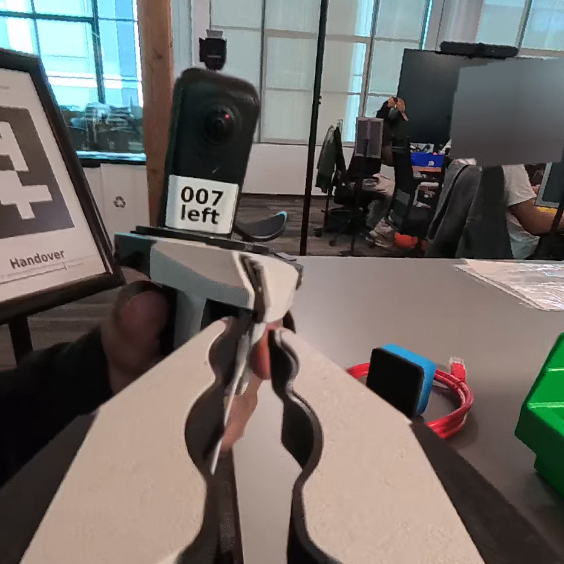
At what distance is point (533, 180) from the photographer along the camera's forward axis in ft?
8.258

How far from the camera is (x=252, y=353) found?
186 mm

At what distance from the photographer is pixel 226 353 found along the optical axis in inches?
4.99

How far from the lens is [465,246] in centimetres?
241.1

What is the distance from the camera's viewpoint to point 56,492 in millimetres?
72

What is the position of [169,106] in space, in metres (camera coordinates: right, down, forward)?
(-0.647, -0.938, 2.955)

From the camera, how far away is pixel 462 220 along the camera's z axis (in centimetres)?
248.4

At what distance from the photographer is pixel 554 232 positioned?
2274mm

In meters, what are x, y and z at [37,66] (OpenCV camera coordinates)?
(-0.320, -0.269, 0.685)

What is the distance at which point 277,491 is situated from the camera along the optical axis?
0.298m

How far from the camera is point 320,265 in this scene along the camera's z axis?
0.843 metres
